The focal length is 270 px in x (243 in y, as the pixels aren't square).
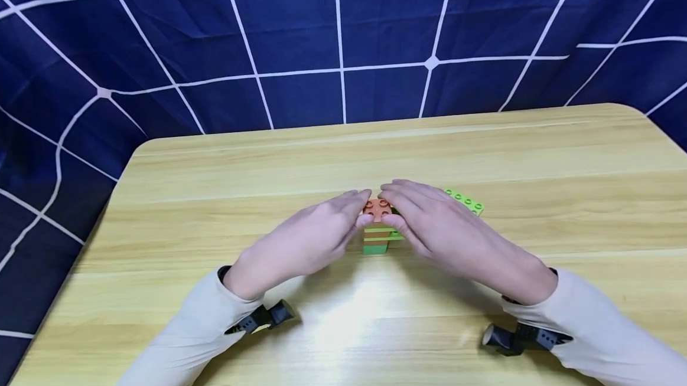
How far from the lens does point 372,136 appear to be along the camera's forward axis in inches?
20.99

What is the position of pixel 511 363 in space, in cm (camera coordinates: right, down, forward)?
(19.1, 21.5, 32.2)

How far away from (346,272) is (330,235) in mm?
150

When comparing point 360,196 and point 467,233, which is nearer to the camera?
point 467,233

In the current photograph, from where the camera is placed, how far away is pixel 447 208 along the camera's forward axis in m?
0.278

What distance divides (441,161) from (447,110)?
0.162 meters

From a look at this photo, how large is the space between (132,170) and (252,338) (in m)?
0.433

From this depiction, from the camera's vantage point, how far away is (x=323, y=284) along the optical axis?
1.252 feet

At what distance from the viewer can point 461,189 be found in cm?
45.2

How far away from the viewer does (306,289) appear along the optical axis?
37.8cm

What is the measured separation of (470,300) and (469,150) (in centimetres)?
27.0

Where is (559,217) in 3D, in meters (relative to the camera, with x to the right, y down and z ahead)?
(0.317, 0.040, 0.426)

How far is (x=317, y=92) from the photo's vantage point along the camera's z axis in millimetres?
530

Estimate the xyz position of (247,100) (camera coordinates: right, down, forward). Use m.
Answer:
(-0.189, -0.204, 0.535)

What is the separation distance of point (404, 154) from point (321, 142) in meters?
0.158

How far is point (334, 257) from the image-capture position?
266mm

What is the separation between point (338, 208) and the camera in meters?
0.280

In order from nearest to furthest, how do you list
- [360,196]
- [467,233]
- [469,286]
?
1. [467,233]
2. [360,196]
3. [469,286]

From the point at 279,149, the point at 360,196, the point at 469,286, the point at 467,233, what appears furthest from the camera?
the point at 279,149

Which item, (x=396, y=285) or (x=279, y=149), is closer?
(x=396, y=285)

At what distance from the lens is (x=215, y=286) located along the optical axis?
0.796 feet

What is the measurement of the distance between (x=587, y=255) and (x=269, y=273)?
0.413 meters
